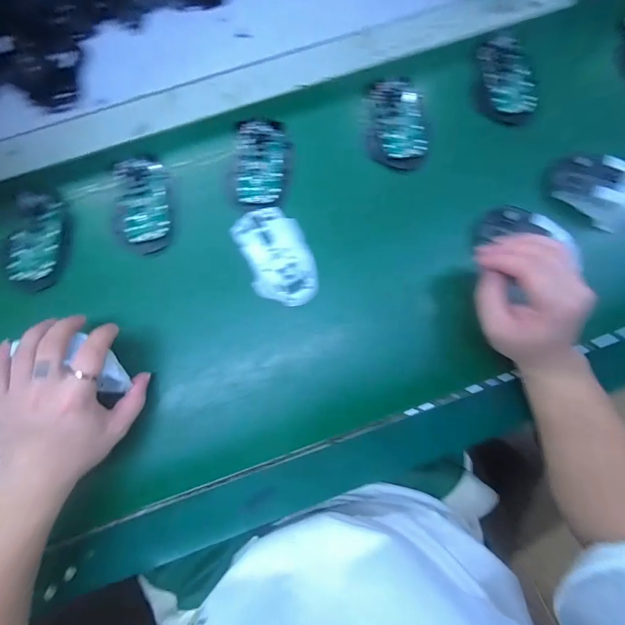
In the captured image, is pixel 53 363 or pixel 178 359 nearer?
pixel 53 363

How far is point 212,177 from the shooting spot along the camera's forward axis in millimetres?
407

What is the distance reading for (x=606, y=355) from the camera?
15.08 inches

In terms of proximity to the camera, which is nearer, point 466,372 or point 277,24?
point 466,372

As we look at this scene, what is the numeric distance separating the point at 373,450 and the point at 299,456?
0.263 feet

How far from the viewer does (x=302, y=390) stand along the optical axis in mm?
384

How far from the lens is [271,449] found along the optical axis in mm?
369

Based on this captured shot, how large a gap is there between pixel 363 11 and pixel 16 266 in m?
0.53

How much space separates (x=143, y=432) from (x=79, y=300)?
0.16 metres

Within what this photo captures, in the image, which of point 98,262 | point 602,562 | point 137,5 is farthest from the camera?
point 137,5

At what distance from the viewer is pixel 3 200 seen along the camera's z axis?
1.272 feet

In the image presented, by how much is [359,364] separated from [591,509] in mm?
241

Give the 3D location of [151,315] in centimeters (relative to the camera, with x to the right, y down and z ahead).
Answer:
(-17.9, 0.3, 38.7)

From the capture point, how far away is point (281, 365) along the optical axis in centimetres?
38.5

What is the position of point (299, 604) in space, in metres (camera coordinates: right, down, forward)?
(-0.010, 0.232, 0.277)

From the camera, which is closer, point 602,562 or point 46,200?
point 602,562

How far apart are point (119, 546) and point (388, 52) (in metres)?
0.64

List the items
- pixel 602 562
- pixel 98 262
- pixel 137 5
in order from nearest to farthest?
pixel 602 562 → pixel 98 262 → pixel 137 5

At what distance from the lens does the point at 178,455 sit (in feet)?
1.22

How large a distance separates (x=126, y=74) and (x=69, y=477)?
1.506 ft

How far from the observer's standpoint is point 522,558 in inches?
19.24

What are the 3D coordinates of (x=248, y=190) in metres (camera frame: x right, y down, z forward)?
(-0.074, -0.141, 0.401)

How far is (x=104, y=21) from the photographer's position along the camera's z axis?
1.430 feet
